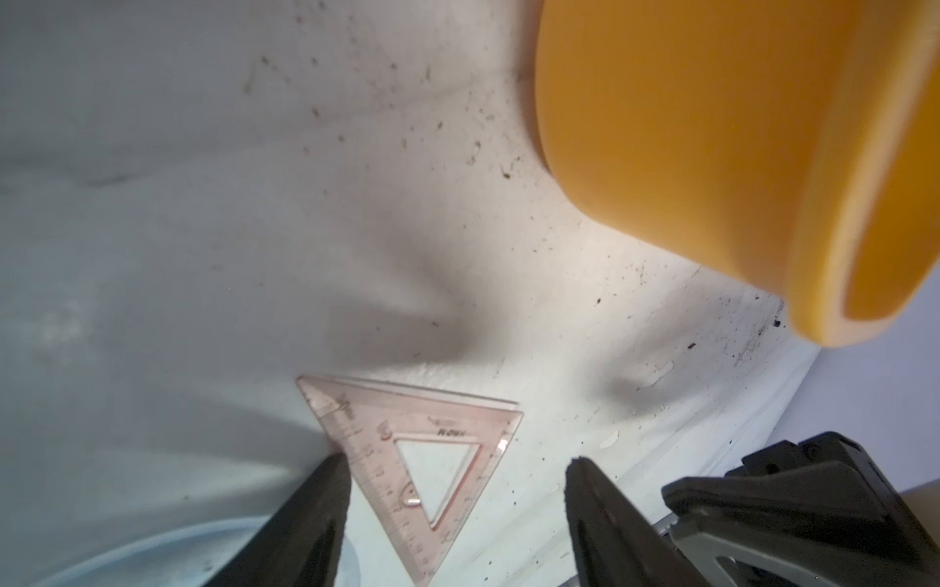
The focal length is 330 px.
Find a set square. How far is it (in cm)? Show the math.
Location: (433, 414)
Endpoints: (358, 484), (501, 400)
Apparent size = √((501 − 358)² + (484 − 400)²) = 166 px
True size ≈ 5.5 cm
Distance from the camera = focal length × true size / apparent size = 330 × 5.5 / 166 = 10.9 cm
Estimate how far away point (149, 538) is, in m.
0.07
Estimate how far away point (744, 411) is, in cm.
38.8
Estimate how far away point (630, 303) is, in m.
0.15
